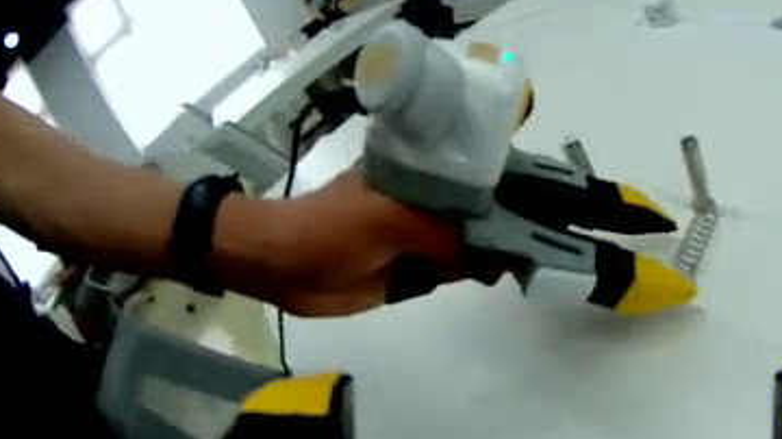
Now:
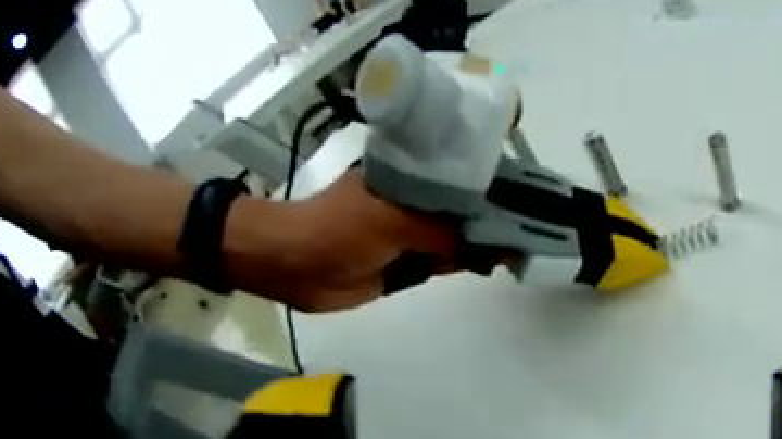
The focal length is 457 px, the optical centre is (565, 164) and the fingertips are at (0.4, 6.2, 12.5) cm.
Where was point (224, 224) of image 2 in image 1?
[215, 223]
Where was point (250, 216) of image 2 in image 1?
[243, 214]
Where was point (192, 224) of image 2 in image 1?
[182, 223]
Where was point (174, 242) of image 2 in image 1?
[164, 241]
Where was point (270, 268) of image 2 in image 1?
[262, 269]
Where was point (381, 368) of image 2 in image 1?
[378, 370]
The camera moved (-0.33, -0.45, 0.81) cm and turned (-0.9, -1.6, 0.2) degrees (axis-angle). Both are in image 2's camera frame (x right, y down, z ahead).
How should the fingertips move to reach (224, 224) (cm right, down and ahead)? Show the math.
In image 1: (215, 223)
Lens distortion: too large to triangulate
Depth by eye ≈ 18.3 cm
Right of the camera ≈ -17.2 cm
Down from the camera ≈ 3.0 cm
Offset = (right, down, depth) − fingertips = (-17.2, 3.0, 18.3) − (0.4, 6.2, 12.5) = (-17.6, -3.2, 5.8) cm
Would closing now pinch that exact spot? no
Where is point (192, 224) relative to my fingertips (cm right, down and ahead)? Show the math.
In image 1: (182, 223)
Lens distortion: too large to triangulate
Depth by eye ≈ 17.5 cm
Right of the camera ≈ -19.1 cm
Down from the camera ≈ 3.1 cm
Offset = (right, down, depth) − fingertips = (-19.1, 3.1, 17.5) − (0.4, 6.2, 12.5) = (-19.5, -3.1, 5.0) cm
Would closing now pinch that exact spot? no
